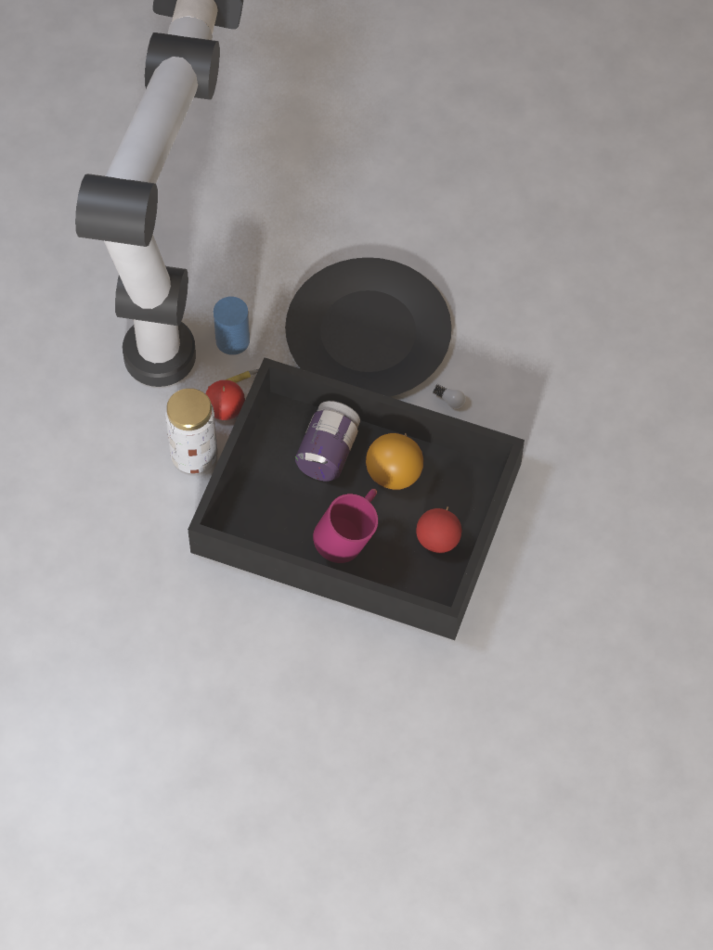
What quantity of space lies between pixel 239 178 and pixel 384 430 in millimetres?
505

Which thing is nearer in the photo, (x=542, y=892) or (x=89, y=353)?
(x=542, y=892)

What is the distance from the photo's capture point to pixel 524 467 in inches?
138.15

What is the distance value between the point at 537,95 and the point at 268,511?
85.8cm

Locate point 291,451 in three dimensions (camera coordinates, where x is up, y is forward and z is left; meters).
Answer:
(0.035, 3.515, 0.096)

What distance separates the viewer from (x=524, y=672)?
3.355m

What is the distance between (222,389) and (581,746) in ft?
2.421

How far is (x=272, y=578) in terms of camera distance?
11.204 feet

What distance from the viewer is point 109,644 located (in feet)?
11.059

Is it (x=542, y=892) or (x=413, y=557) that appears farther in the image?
(x=413, y=557)

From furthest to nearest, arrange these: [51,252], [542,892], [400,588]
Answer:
[51,252]
[400,588]
[542,892]

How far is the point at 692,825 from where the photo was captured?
3250mm

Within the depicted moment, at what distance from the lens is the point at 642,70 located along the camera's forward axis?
3.852 m

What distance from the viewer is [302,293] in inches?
142.96

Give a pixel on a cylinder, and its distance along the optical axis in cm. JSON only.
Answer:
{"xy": [231, 326], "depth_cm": 352.3}

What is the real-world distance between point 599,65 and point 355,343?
0.657m

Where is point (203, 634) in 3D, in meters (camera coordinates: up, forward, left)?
(-0.224, 3.379, 0.215)

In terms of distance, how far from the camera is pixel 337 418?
3.463m

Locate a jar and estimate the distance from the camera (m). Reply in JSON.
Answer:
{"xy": [191, 430], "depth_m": 3.391}
